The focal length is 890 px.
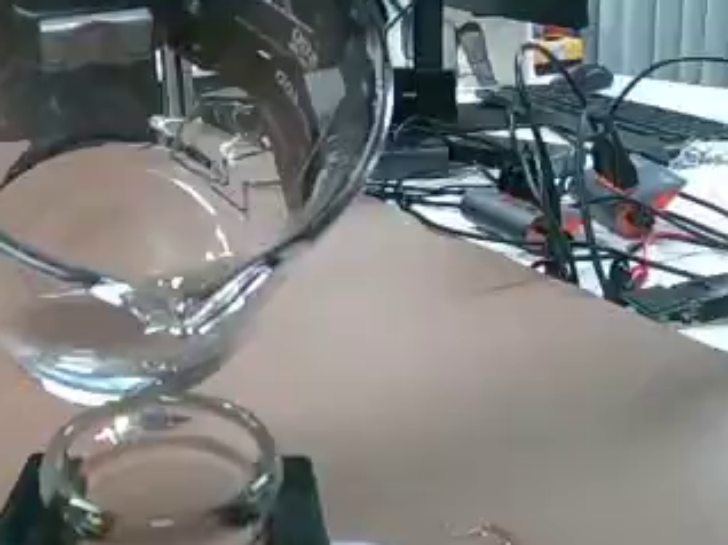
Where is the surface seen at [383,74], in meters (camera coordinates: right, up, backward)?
(0.003, 0.038, -0.172)

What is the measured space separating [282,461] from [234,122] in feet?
0.236

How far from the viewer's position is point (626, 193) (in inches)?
29.95

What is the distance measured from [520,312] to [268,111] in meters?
0.437

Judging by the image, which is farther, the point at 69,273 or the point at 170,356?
the point at 170,356

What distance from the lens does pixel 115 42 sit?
0.178 metres

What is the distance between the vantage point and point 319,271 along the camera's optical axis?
0.677m

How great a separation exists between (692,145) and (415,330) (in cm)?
50.6

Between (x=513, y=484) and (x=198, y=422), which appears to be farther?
(x=513, y=484)

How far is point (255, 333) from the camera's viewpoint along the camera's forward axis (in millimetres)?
572

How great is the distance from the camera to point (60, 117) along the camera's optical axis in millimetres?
177

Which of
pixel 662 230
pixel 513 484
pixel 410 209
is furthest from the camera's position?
pixel 410 209

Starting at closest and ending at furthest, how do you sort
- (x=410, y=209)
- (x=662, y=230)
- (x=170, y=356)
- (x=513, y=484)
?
1. (x=170, y=356)
2. (x=513, y=484)
3. (x=662, y=230)
4. (x=410, y=209)

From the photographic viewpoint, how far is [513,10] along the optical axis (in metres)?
1.110

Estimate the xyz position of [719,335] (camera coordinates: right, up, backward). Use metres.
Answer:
(0.210, -0.036, -0.575)

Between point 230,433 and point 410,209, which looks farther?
point 410,209

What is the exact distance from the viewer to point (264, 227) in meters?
0.175

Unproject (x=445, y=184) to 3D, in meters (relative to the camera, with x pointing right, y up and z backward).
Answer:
(0.077, 0.088, -0.889)

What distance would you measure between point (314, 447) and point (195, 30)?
0.294 meters

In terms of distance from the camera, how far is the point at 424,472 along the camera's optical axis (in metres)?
0.422

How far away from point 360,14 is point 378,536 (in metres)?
0.259

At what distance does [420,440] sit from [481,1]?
86.7cm

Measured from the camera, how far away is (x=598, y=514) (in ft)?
1.295
